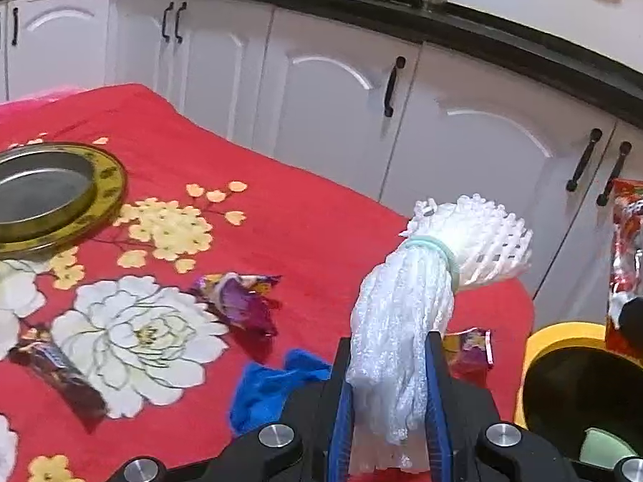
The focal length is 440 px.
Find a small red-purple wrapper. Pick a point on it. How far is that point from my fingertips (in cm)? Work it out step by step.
Where the fingertips would meet: at (383, 363), depth ≈ 13.1 cm
Small red-purple wrapper: at (235, 294), depth ≈ 24.7 cm
Ahead = object depth - fingertip depth = 24.7 - 13.1 = 11.6 cm
Right of the fingertips ≈ -8.7 cm
Down from the fingertips ≈ -0.8 cm
Straight-line distance = √(ahead² + right² + down²) = √(11.6² + (-8.7)² + (-0.8)²) = 14.5 cm
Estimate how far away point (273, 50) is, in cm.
95.5
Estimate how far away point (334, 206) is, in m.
0.41
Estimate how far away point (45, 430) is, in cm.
16.1
